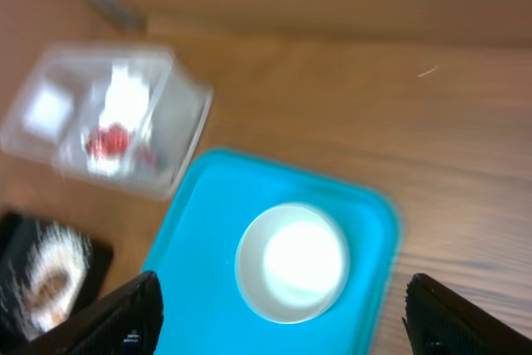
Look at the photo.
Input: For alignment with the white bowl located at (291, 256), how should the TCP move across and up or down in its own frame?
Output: It's 8 millimeters to the right and 180 millimeters down.
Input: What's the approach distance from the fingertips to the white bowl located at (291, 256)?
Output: Looks like 235 millimeters.
